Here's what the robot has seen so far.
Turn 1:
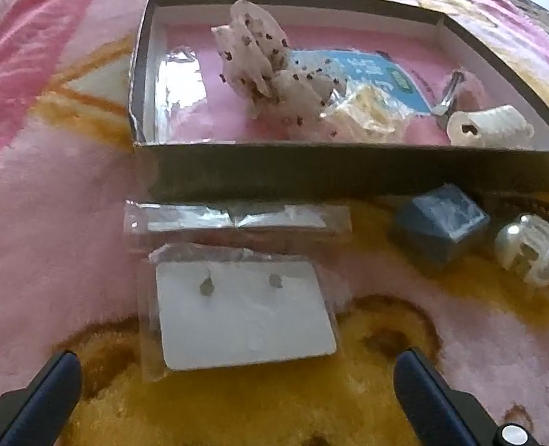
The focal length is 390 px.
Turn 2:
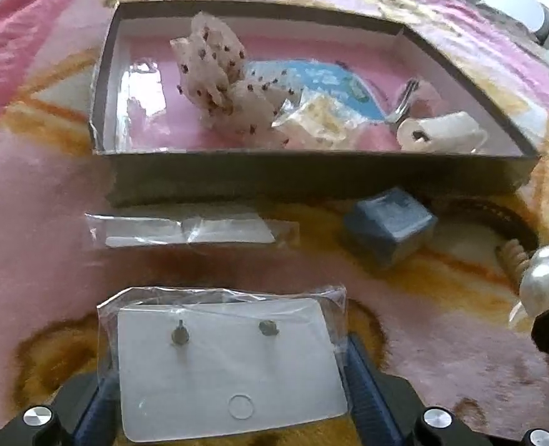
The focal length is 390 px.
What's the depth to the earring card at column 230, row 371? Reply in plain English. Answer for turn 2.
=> The earring card at column 230, row 371 sits about 10.0 cm away.
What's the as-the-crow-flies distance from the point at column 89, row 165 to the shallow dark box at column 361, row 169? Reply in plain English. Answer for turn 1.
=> 14.2 cm
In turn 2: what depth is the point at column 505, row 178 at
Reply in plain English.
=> Estimated at 24.5 cm.
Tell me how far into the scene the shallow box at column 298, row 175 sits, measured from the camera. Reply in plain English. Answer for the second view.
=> It's about 18.7 cm away.
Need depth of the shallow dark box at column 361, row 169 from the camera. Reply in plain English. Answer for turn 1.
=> It's 17.7 cm away.
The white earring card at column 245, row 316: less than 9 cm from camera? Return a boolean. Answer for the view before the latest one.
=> false
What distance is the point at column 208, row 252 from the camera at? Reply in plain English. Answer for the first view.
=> About 14.1 cm from the camera.
